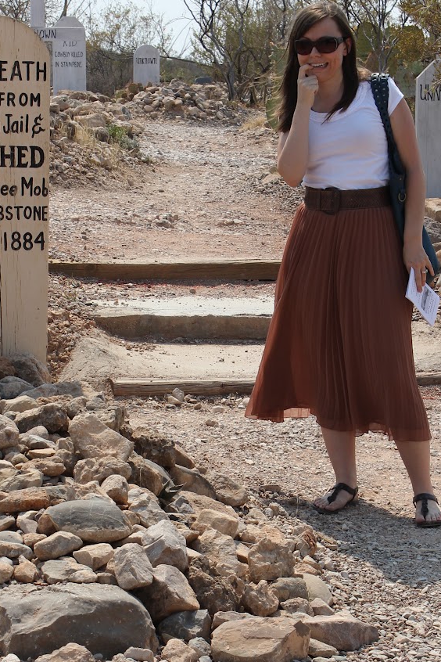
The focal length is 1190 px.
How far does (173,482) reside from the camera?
14.3 feet

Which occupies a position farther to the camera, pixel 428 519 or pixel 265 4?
pixel 265 4

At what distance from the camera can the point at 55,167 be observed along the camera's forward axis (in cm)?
1210

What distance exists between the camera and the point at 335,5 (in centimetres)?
447

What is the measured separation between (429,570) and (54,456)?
1372mm

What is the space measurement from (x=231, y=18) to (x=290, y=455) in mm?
22756

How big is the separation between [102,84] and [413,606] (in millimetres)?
24883

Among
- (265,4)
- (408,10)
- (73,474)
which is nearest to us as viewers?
(73,474)

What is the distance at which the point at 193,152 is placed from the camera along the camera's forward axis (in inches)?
615

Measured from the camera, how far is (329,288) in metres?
4.60

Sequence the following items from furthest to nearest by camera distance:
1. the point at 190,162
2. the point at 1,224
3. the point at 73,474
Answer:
the point at 190,162
the point at 1,224
the point at 73,474

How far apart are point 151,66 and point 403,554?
64.6ft

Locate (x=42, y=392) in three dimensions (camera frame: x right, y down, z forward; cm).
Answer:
(-73, 25, 487)

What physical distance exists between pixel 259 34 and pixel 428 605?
2392 cm

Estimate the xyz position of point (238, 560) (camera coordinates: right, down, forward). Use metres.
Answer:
(0.06, 0.73, 3.75)

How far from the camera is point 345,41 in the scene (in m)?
4.41

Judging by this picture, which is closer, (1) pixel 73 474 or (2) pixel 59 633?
(2) pixel 59 633

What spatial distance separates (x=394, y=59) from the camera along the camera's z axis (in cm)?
1622

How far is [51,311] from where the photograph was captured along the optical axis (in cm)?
731

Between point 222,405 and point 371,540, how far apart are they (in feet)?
6.68

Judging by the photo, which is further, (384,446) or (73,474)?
(384,446)

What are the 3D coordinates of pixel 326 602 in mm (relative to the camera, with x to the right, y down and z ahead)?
(333, 850, 3690)

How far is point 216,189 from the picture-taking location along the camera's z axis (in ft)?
41.8
